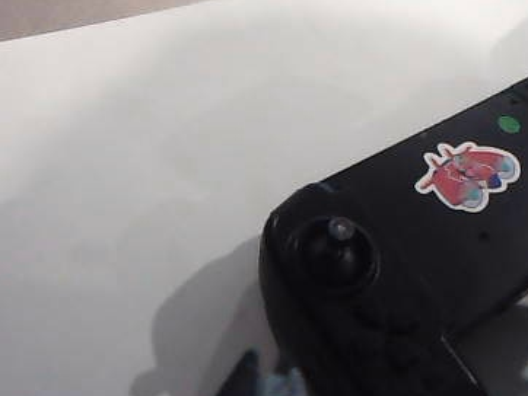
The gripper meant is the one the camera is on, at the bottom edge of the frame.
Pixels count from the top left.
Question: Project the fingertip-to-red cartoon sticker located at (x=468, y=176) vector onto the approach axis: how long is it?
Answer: Estimated 17.1 centimetres.

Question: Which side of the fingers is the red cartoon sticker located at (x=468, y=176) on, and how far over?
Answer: Approximately 6.8 centimetres to the right.

